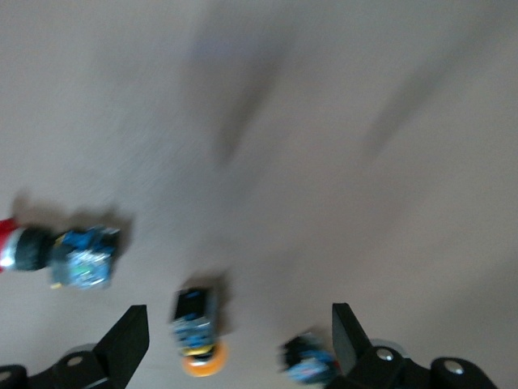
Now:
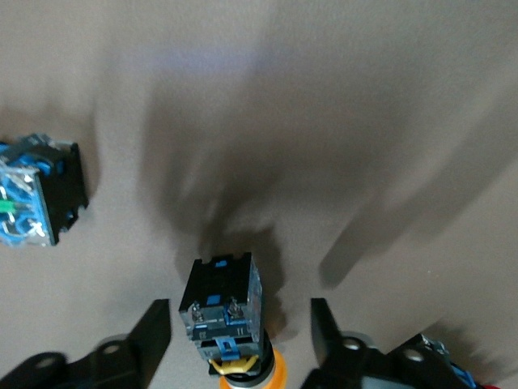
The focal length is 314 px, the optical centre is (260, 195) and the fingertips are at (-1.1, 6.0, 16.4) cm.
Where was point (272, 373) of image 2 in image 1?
[218, 353]
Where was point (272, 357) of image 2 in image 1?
[219, 345]
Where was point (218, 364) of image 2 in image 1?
[188, 349]
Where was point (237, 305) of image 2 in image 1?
[201, 318]
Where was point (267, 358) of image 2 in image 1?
[216, 345]
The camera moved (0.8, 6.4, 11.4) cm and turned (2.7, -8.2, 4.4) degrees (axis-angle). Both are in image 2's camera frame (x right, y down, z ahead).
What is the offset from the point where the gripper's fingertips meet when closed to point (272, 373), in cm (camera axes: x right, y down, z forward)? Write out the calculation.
Match in image 1: (218, 353)
Lens distortion: small
With the camera's turn undone = (218, 353) rotated by (-2.7, 8.2, -4.4) degrees = (276, 372)
Disparity in x = 276 - 272 = 4 px, too small to triangulate
Depth by eye ≈ 16.6 cm
Right of the camera = (x - centre x) × depth / focal length = (272 - 260) × 16.6 / 314 = 0.6 cm
Down from the camera = (y - centre y) × depth / focal length = (373 - 195) × 16.6 / 314 = 9.4 cm
Offset = (right, down, depth) - fingertips = (0.6, 9.4, 16.6) - (-1.1, 6.0, 16.4) = (1.7, 3.4, 0.2) cm
Between the fingers? no
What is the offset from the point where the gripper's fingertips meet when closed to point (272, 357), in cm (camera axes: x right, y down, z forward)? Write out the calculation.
Match in image 1: (219, 345)
Lens distortion: small
With the camera's turn undone = (219, 345) rotated by (-2.7, 8.2, -4.4) degrees = (276, 364)
Disparity in y = 364 - 357 = 7 px, too small to triangulate
Depth by eye ≈ 16.5 cm
Right of the camera = (x - centre x) × depth / focal length = (272 - 260) × 16.5 / 314 = 0.6 cm
Down from the camera = (y - centre y) × depth / focal length = (357 - 195) × 16.5 / 314 = 8.5 cm
Offset = (right, down, depth) - fingertips = (0.6, 8.5, 16.5) - (-1.1, 6.0, 16.4) = (1.7, 2.5, 0.1) cm
Between the fingers? no
